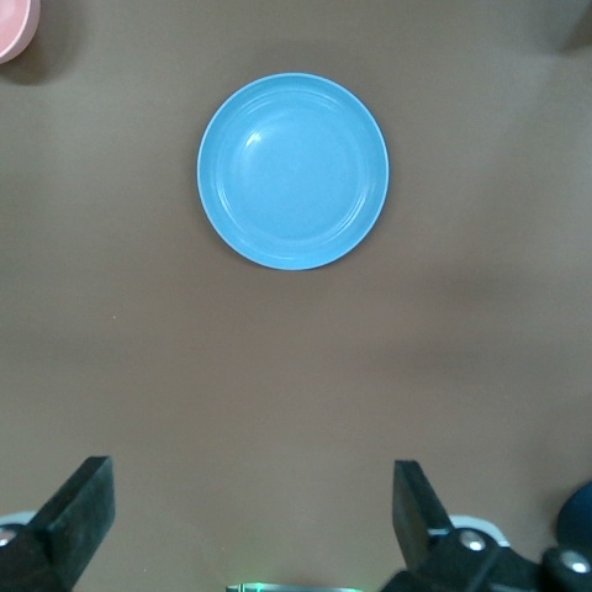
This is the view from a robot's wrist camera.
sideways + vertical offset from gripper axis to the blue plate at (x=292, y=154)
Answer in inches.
right by 0.7 inches and up by 6.7 inches
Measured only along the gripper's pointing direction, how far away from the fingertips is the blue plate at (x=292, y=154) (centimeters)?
approximately 36.7 centimeters
